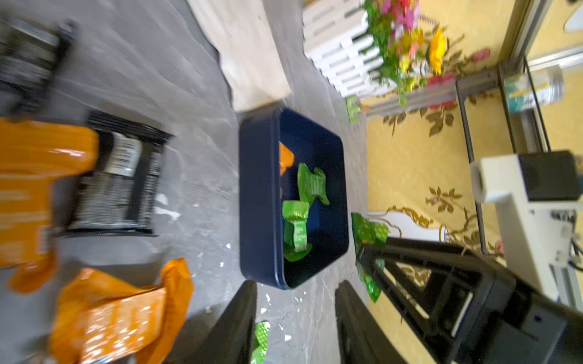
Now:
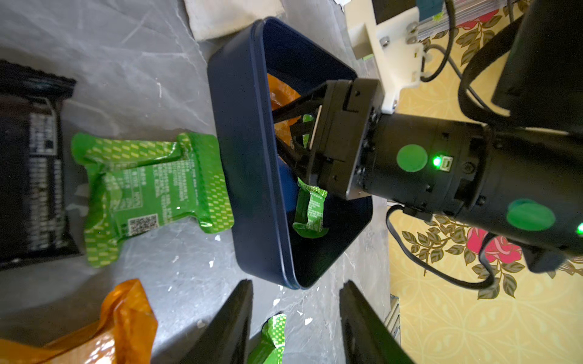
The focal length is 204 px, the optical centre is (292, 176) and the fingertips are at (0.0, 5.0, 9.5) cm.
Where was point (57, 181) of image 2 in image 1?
[156, 190]
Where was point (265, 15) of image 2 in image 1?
[279, 96]
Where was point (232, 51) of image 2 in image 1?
[258, 123]
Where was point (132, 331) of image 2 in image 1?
[175, 293]
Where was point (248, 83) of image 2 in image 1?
[265, 143]
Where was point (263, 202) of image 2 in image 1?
[265, 222]
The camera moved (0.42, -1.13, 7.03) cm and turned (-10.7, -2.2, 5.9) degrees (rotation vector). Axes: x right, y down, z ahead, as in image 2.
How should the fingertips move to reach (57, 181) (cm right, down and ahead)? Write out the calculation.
Match in image 1: (156, 190)
Lens distortion: small
With the camera's turn undone = (156, 190) rotated by (10.7, 2.2, -5.9) degrees = (167, 165)
Disparity in x = 167 − 57 = 110 px
Pixels from centre = 167 − 292 = -125 px
Depth = (focal length × move right − pixels from centre × move ahead) / disparity = (204 × 0.42 − (-125) × 7.03) / 110 = (85.68 − (-878.75)) / 110 = 964.43 / 110 = 8.8 cm
Right of the camera = (x − centre x) × depth / focal length = (57 − 292) × 8.8 / 204 = -10.1 cm
Down from the camera = (y − centre y) × depth / focal length = (181 − 176) × 8.8 / 204 = 0.2 cm
From the fingertips = (right, down, depth) − fingertips = (-10.1, 0.2, 8.8) − (0.0, 5.0, 9.5) = (-10.1, -4.8, -0.7) cm
Would the fingertips close on that exact spot? no
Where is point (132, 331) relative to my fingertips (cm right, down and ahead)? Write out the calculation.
Match in image 1: (175, 293)
Lens distortion: small
With the camera's turn undone = (175, 293) rotated by (10.7, 2.2, -5.9) degrees = (204, 255)
Disparity in y = 255 − 331 = -76 px
Pixels from centre = 255 − 176 = 79 px
Depth = (focal length × move down − pixels from centre × move ahead) / disparity = (204 × (-1.13) − 79 × 7.03) / (-76) = (-230.52 − 555.37) / (-76) = -785.89 / (-76) = 10.3 cm
Right of the camera ≈ -8.1 cm
Down from the camera ≈ 7.4 cm
From the fingertips = (right, down, depth) − fingertips = (-8.1, 7.4, 10.3) − (0.0, 5.0, 9.5) = (-8.1, 2.4, 0.8) cm
Would the fingertips close on that exact spot? no
